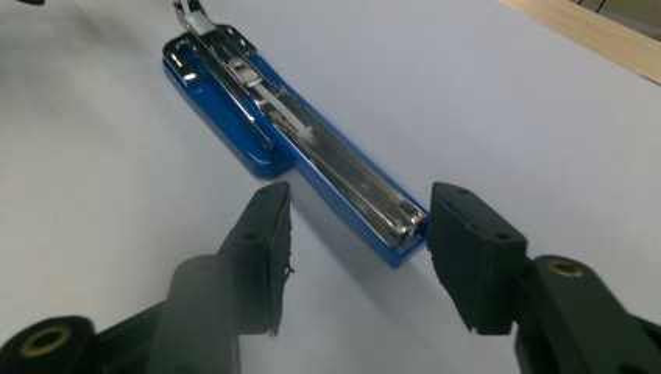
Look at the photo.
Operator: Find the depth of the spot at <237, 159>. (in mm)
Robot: 192 mm
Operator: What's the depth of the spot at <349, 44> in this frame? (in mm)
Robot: 254 mm
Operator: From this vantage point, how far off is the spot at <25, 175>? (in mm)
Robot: 185 mm
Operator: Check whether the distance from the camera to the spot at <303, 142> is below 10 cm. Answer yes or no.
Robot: No
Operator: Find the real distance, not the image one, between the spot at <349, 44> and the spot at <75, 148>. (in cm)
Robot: 19.3 cm
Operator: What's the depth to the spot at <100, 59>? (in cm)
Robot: 24.2 cm
